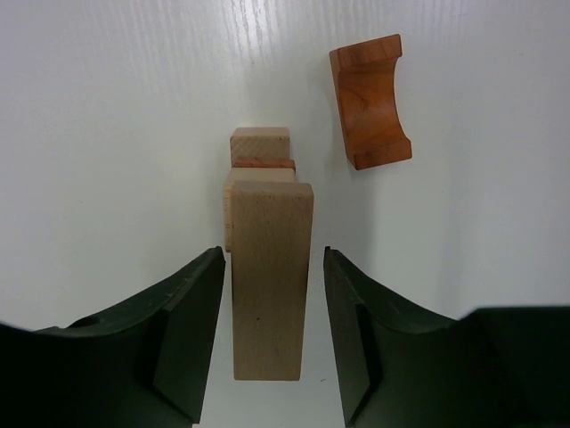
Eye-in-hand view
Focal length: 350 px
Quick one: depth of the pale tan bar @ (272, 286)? 137 mm
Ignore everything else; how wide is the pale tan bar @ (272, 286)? 29 mm
